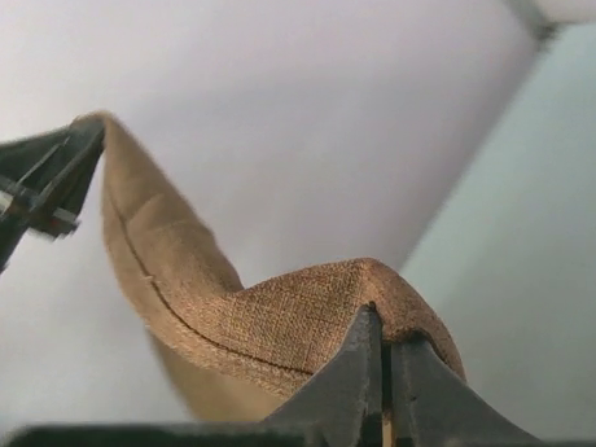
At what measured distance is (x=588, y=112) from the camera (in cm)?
74.2

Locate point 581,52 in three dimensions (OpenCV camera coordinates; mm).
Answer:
(442, -270, 828)

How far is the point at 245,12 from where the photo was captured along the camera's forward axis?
2.654 feet

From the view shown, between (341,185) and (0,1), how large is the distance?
0.492m

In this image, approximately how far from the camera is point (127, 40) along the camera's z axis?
2.517 ft

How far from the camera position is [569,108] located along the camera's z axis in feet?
2.556

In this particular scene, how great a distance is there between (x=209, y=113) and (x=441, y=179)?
0.414m

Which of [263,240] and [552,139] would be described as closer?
[552,139]

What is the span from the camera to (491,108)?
98.8 centimetres

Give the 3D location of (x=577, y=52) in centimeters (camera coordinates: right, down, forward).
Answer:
(44.0, -27.3, 83.6)

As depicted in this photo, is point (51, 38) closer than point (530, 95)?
Yes

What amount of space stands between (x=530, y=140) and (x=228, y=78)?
1.475ft

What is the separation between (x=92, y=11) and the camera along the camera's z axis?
2.453 feet

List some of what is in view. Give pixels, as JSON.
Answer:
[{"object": "fabric", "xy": [267, 314]}]

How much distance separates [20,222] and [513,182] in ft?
2.024

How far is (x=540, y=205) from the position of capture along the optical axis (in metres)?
0.719

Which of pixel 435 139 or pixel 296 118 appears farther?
pixel 435 139

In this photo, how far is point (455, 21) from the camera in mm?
927
